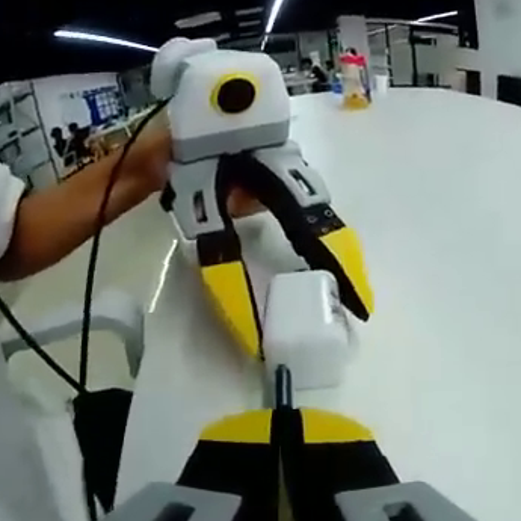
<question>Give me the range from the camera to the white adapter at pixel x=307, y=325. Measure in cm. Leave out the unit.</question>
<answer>14</answer>
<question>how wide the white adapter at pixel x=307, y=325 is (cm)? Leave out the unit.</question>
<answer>4</answer>
